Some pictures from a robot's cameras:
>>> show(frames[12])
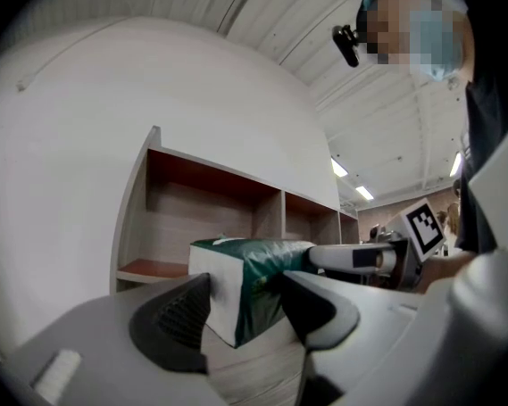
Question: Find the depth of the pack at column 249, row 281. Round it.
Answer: Around 4 inches.

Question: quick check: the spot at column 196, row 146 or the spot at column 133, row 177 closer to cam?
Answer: The spot at column 133, row 177.

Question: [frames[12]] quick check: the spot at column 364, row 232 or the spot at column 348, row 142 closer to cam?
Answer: The spot at column 348, row 142.

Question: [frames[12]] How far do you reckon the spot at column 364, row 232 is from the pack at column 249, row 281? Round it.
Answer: Around 236 inches.

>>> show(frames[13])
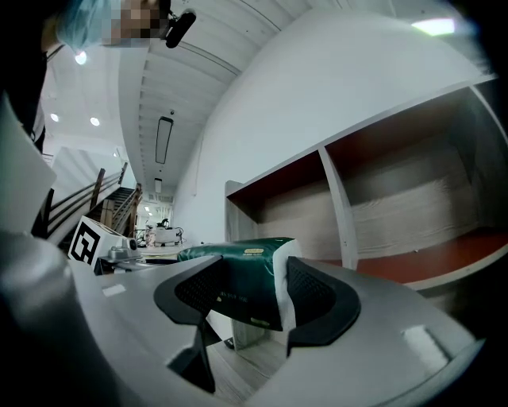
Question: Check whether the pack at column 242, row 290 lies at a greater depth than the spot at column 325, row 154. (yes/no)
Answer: No.

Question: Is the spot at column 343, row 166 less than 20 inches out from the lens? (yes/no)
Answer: Yes.

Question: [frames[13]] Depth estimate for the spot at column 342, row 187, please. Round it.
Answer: Around 8 inches.

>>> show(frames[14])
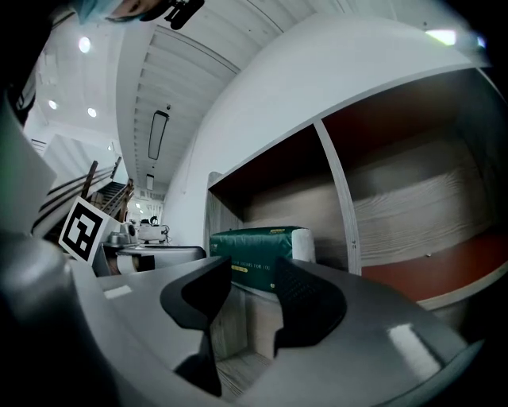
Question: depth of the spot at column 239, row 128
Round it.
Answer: Around 23 inches.

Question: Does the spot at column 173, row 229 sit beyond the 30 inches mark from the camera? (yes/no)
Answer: Yes.

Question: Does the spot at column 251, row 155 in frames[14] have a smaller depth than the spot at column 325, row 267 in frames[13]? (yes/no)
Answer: No.

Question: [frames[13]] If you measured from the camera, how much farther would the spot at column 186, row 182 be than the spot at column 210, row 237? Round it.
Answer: Around 46 inches.

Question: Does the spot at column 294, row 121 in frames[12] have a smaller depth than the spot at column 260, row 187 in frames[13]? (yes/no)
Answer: No.

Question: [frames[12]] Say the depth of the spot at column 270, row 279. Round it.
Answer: Around 4 inches.

